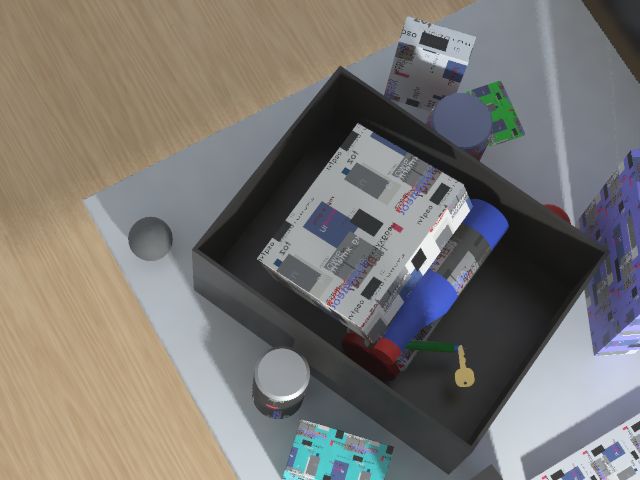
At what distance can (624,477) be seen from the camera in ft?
5.712

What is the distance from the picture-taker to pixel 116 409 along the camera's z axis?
8.587 feet

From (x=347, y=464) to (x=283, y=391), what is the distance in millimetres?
118

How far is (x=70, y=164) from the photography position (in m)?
2.763

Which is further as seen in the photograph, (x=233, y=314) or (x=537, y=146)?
(x=537, y=146)

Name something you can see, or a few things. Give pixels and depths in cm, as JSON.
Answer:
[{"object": "ball", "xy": [150, 238], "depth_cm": 175.5}, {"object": "card", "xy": [500, 112], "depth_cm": 190.4}]

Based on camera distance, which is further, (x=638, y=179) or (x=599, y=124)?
(x=599, y=124)

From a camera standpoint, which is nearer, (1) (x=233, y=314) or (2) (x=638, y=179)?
(2) (x=638, y=179)

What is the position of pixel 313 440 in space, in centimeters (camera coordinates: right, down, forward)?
(-0.8, 23.9, 166.3)

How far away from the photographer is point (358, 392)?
1690 millimetres

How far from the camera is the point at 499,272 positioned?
1829mm

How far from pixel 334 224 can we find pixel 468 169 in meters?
0.194

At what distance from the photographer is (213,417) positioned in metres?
1.746

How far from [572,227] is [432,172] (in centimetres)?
18.7

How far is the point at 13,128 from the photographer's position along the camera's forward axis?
2778 millimetres

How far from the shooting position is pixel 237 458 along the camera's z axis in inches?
68.18

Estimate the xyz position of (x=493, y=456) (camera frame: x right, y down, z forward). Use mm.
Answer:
(218, 273, 1755)

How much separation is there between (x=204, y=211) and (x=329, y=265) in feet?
0.868
